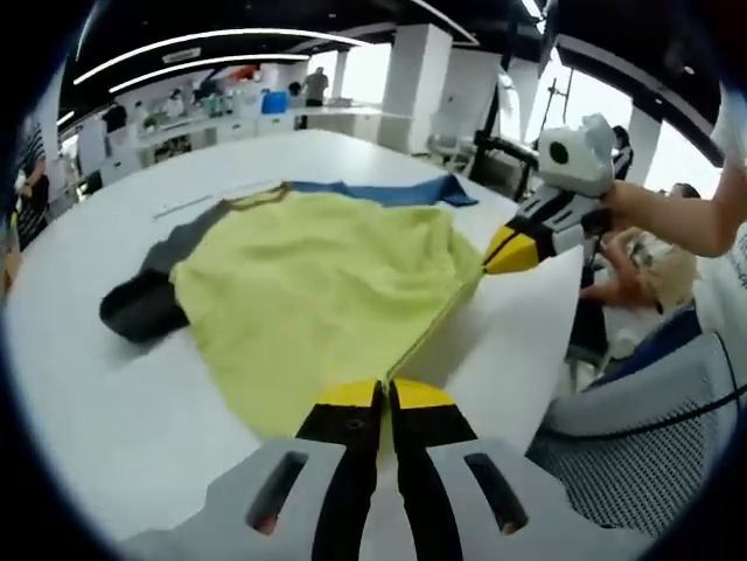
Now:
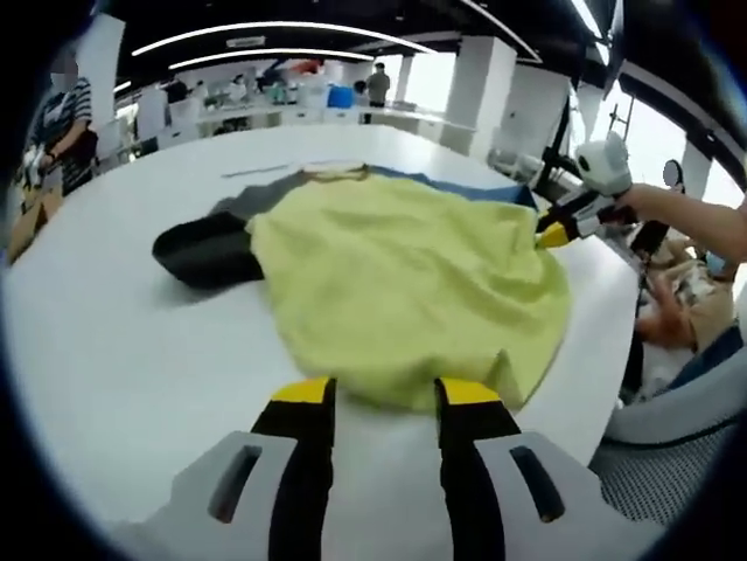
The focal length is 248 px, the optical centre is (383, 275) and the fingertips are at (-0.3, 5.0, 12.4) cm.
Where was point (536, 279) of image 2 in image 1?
[448, 281]
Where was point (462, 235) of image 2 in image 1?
[373, 247]
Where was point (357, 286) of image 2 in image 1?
[272, 321]
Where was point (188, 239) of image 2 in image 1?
[124, 300]
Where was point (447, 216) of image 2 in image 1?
[359, 230]
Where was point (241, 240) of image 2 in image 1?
[167, 292]
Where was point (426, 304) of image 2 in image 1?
[336, 327]
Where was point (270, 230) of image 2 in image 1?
[190, 278]
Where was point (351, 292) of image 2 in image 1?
[267, 327]
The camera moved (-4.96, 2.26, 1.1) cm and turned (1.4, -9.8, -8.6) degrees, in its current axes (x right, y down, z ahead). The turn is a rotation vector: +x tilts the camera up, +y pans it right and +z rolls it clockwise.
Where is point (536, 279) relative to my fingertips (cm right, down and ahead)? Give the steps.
Same point in image 1: (448, 281)
Lens distortion: too large to triangulate
Depth by eye ≈ 21.7 cm
Right of the camera ≈ 15.4 cm
Down from the camera ≈ 0.4 cm
Offset = (right, down, depth) - fingertips = (15.4, 0.4, 21.7) - (-0.3, 5.0, 12.4) = (15.7, -4.6, 9.3) cm
Is that point where the fingertips would close? no
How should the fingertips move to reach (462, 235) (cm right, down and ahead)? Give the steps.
Same point in image 1: (373, 247)
Lens distortion: too large to triangulate
Depth by eye ≈ 26.5 cm
Right of the camera ≈ 8.8 cm
Down from the camera ≈ -4.5 cm
Offset = (right, down, depth) - fingertips = (8.8, -4.5, 26.5) - (-0.3, 5.0, 12.4) = (9.1, -9.5, 14.1) cm
Is that point where the fingertips would close? no
